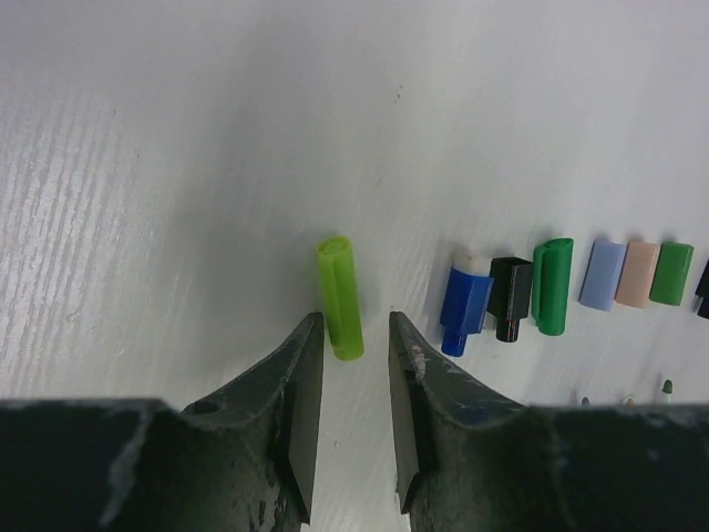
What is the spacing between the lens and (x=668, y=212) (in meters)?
0.20

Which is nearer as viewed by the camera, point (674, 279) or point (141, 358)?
point (141, 358)

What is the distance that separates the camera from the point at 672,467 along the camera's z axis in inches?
1.23

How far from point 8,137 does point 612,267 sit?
0.22 metres

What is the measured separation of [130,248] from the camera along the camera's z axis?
0.12 meters

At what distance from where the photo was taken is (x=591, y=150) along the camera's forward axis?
0.18 meters

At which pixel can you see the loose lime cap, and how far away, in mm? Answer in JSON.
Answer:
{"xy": [341, 296], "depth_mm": 141}

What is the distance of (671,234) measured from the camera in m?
0.21

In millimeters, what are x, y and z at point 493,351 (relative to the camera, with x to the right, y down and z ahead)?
(56, 37, 184)

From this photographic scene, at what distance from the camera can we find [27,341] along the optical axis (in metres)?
0.12

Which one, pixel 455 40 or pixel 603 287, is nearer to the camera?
pixel 455 40

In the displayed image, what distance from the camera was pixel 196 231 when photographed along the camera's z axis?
5.03 inches

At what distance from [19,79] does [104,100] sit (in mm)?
18

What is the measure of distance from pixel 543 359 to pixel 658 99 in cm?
12.4

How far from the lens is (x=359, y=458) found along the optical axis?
0.561 ft

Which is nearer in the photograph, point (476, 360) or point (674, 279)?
point (476, 360)

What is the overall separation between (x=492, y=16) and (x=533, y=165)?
0.06m

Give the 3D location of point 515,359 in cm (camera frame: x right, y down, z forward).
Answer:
(6.8, 4.2, 19.0)
